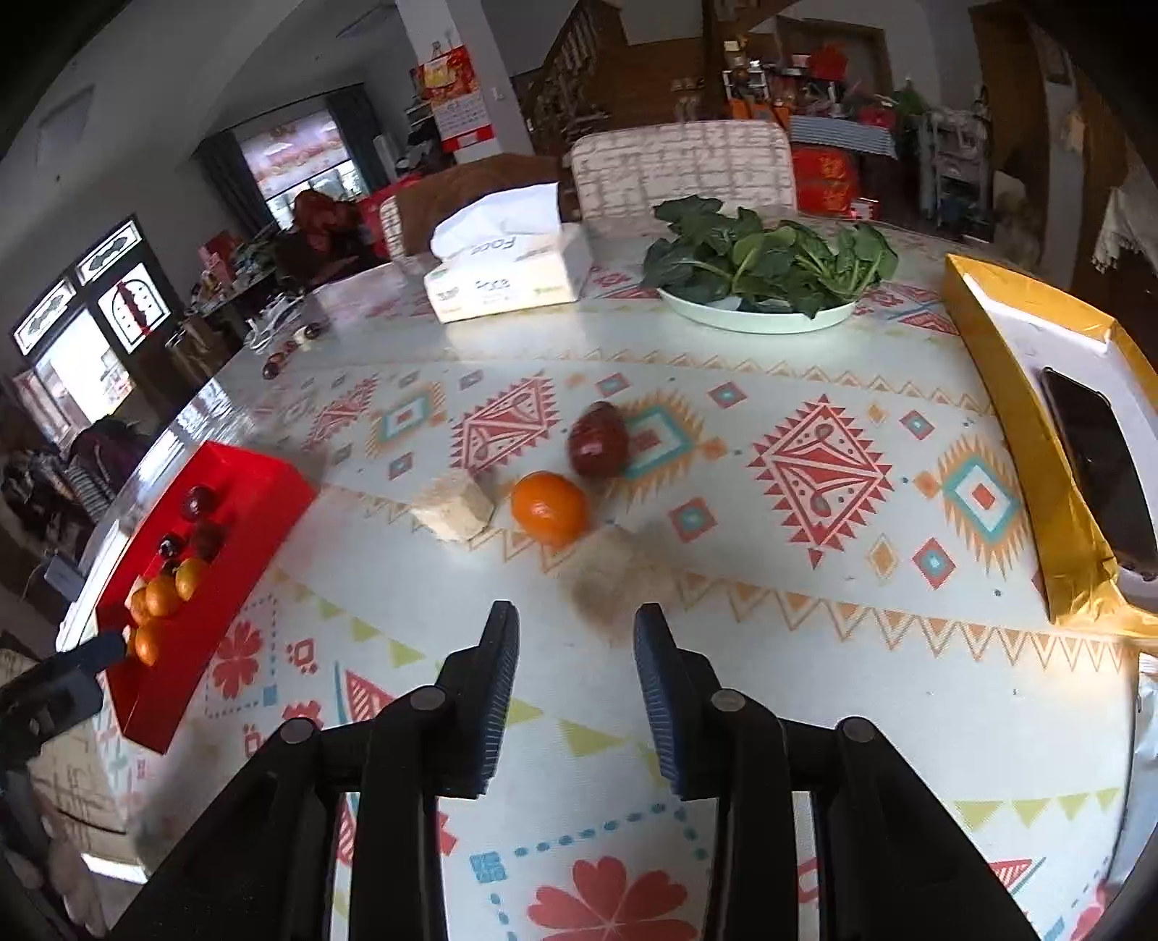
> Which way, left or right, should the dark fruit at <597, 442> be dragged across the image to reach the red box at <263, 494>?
left
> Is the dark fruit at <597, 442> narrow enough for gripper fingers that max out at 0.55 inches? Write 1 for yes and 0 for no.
0
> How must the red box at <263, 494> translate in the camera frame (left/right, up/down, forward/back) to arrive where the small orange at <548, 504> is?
right: 7.6 inches; down: 0.2 inches; back: 2.4 inches
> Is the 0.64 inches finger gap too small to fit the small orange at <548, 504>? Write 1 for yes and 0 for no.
1
